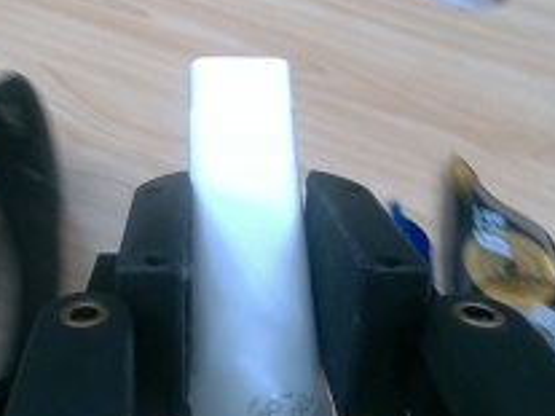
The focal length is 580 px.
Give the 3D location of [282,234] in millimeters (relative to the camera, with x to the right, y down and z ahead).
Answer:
(1, 4, 98)

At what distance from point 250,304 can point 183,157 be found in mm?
165

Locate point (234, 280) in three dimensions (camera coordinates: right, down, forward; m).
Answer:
(-0.007, 0.011, 0.092)

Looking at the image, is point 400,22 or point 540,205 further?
point 400,22

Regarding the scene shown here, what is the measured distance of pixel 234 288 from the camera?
92 mm

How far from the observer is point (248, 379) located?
0.281ft

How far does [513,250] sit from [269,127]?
14.3 centimetres

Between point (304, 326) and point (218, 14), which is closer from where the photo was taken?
point (304, 326)

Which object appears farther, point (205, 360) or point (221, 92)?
point (221, 92)

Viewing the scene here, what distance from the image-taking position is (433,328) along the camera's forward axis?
0.074m

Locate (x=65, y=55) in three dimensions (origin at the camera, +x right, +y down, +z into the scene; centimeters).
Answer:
(-10.6, -7.6, 27.7)

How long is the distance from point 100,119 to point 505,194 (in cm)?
17.5

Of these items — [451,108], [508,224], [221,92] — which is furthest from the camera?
[451,108]

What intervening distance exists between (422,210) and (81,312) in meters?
0.191

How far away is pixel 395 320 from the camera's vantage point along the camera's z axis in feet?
0.257

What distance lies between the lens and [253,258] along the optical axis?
0.095 meters

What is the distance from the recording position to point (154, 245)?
0.079m

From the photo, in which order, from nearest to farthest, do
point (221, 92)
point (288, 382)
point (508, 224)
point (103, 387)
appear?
point (103, 387) → point (288, 382) → point (221, 92) → point (508, 224)

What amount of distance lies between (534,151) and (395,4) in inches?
4.33

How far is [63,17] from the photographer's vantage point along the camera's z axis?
11.56 inches

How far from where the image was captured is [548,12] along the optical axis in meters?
0.326

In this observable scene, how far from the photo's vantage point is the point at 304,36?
11.80 inches

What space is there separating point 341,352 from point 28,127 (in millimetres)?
141
